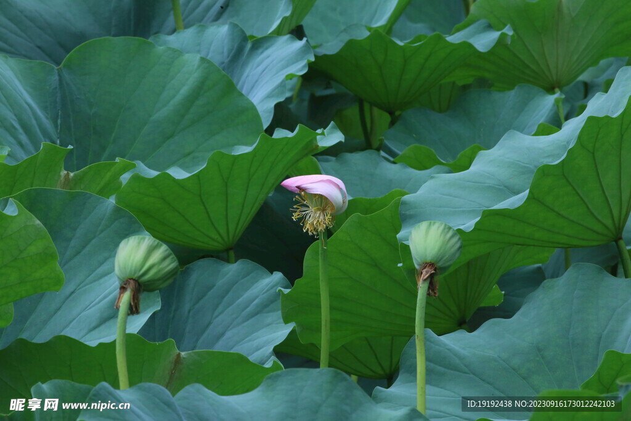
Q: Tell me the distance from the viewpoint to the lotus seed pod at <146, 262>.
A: 119cm.
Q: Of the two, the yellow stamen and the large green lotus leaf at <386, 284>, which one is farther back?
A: The large green lotus leaf.
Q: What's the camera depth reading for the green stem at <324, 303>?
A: 133cm.
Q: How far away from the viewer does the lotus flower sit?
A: 130cm.
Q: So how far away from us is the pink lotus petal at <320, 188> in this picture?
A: 127cm.
